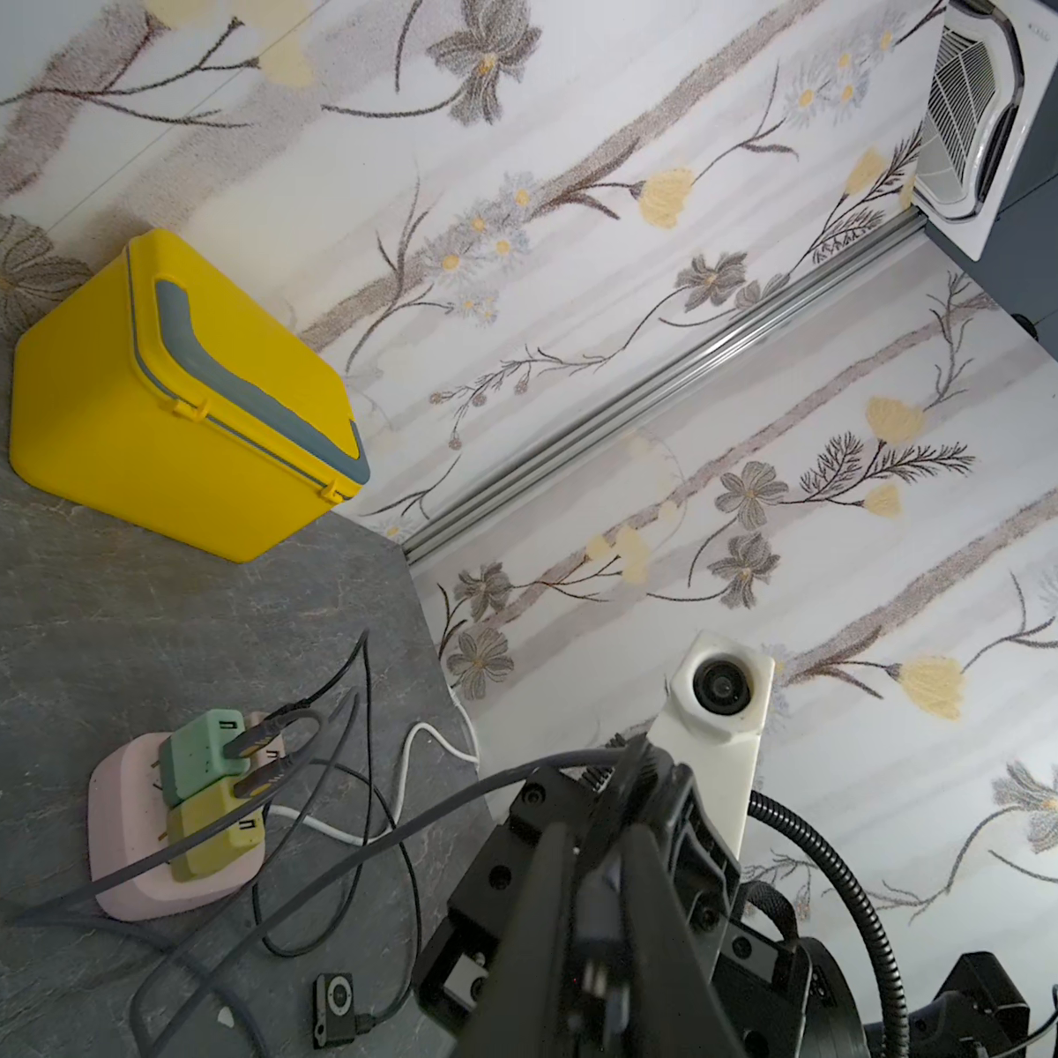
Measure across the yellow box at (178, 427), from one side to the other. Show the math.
Physical size ≈ 20.1 cm
Edges: (107, 512), (271, 318)
Size in the image = √((271 − 107)² + (512 − 318)²) = 254 px
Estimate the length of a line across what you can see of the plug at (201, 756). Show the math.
Physical size ≈ 4.2 cm
Edges: (186, 724), (214, 782)
Size in the image = √((214 − 186)² + (782 − 724)²) = 64 px
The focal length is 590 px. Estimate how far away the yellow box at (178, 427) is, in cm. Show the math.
Distance from the camera = focal length × physical size ÷ size in the image = 590 × 20.1 ÷ 254 = 46.7 cm
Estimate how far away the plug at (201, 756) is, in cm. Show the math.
Distance from the camera = focal length × physical size ÷ size in the image = 590 × 4.2 ÷ 64 = 38.7 cm
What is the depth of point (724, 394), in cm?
94.8
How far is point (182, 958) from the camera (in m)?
0.361
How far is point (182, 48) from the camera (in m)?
0.417
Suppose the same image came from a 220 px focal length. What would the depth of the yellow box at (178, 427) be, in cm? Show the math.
Distance from the camera = focal length × physical size ÷ size in the image = 220 × 20.1 ÷ 254 = 17.4 cm
